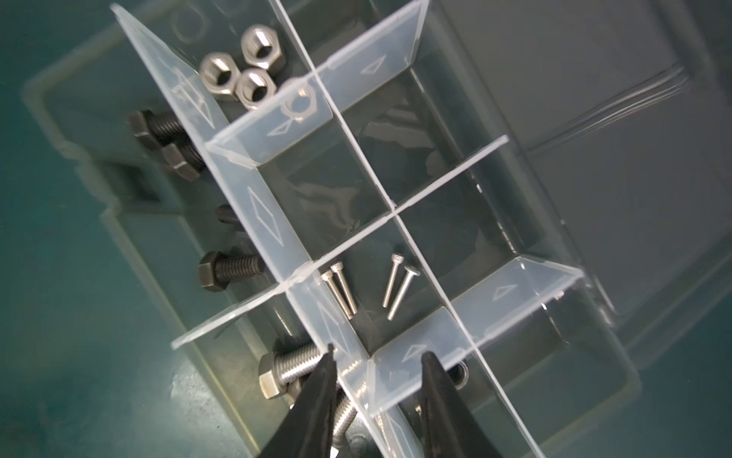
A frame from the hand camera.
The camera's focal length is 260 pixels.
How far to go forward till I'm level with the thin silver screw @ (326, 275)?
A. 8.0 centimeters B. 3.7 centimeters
A.

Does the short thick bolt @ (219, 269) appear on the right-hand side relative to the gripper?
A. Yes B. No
B.

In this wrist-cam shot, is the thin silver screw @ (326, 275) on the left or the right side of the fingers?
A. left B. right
A.

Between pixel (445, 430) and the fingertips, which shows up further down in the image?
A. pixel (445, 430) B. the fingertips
A.

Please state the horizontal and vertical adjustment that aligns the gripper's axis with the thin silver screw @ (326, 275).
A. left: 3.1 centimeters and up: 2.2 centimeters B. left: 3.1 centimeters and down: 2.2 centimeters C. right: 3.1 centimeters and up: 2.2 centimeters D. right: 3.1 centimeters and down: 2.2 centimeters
B.

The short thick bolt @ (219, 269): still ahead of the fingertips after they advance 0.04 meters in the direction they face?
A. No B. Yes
B.

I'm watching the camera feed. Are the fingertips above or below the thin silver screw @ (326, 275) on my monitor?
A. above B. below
B.

